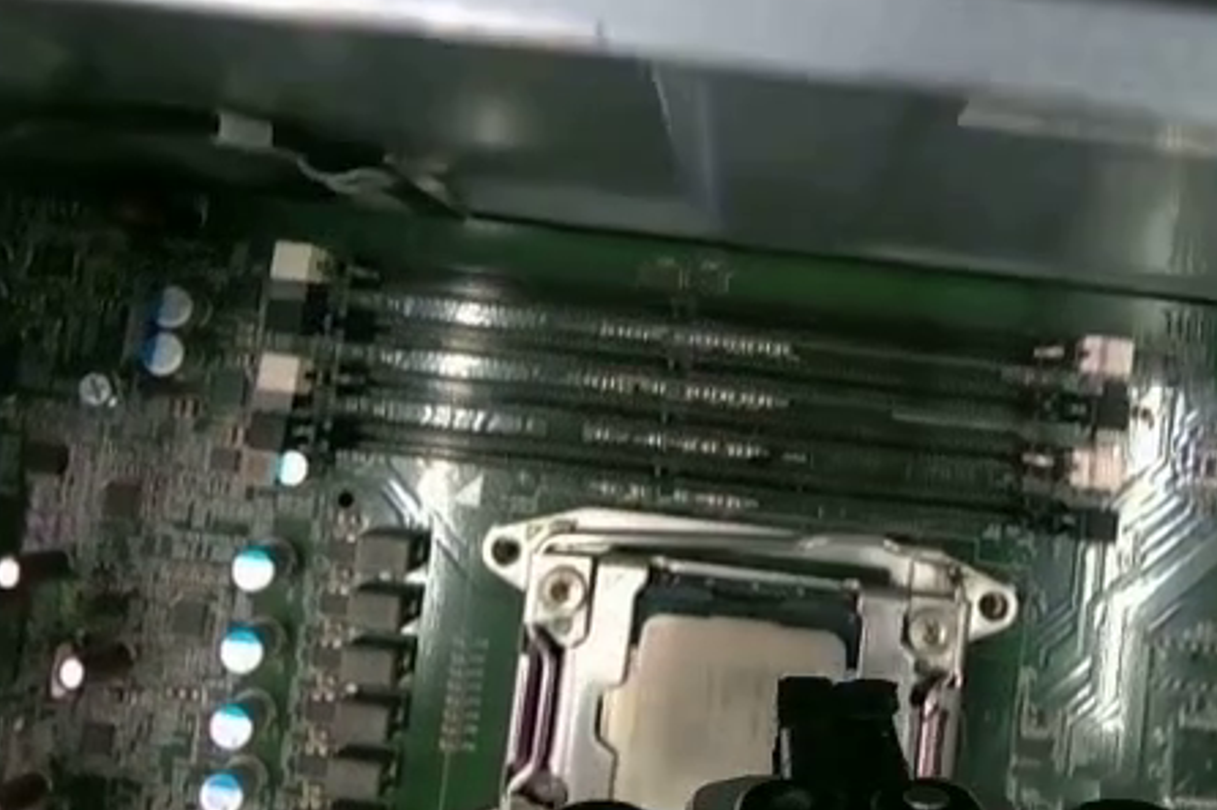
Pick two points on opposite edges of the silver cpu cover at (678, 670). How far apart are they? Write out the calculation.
Physical span ~ 8.3 cm
Endpoints: (519, 670), (961, 670)
Apparent span = 961 - 519 = 442 px
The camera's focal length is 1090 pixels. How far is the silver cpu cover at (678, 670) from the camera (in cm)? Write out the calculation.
Distance from the camera = focal length * physical span / apparent span = 1090 * 8.3 / 442 = 20.5 cm
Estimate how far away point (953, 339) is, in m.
0.210
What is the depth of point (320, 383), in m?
0.197
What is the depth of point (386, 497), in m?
0.207
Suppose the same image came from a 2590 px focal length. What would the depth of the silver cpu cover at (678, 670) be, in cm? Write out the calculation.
Distance from the camera = focal length * physical span / apparent span = 2590 * 8.3 / 442 = 48.6 cm
